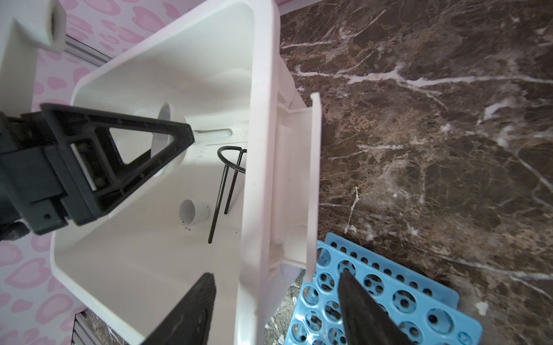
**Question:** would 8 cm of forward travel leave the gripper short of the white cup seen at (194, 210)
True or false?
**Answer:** true

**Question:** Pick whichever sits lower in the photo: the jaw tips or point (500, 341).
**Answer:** point (500, 341)

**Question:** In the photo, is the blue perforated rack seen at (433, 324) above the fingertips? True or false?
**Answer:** false

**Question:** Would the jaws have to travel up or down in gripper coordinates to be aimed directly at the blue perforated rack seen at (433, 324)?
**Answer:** down

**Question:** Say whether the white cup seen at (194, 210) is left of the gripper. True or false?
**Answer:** true

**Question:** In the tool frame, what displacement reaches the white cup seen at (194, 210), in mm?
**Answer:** left by 126 mm, then down by 103 mm, then forward by 194 mm

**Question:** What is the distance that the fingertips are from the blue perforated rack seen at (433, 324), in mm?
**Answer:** 149 mm

